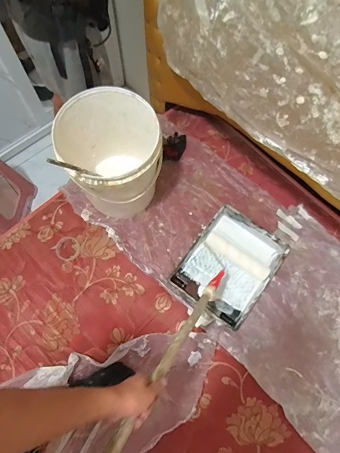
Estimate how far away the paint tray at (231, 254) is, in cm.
105.0
